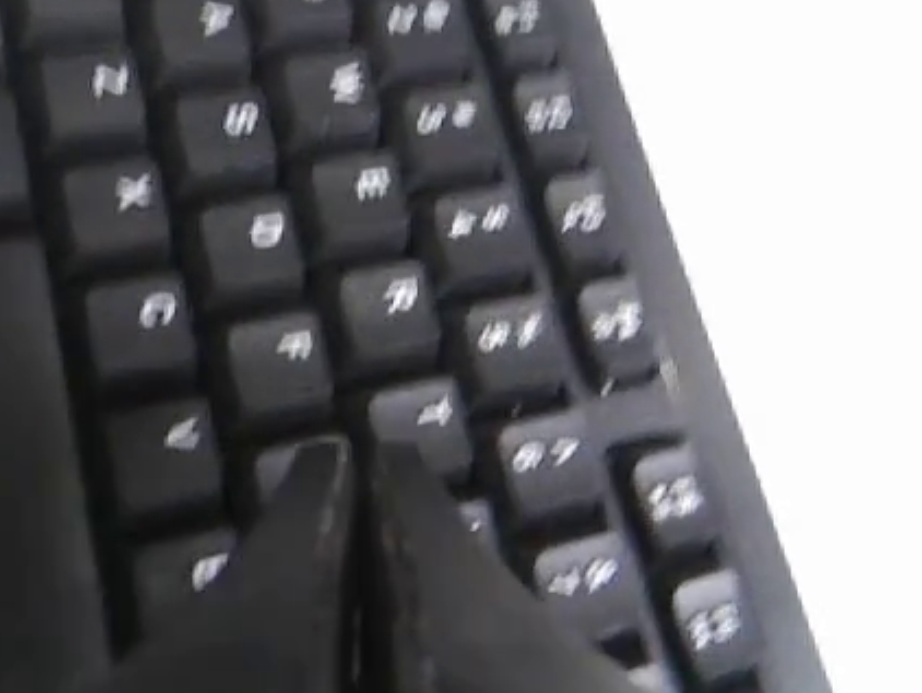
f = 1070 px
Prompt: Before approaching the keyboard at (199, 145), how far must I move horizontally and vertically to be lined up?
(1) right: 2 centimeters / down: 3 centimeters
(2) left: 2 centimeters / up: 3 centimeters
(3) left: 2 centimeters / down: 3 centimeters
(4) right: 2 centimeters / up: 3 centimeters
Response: 2

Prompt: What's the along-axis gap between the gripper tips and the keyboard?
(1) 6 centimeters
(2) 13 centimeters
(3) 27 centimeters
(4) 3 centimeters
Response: 1

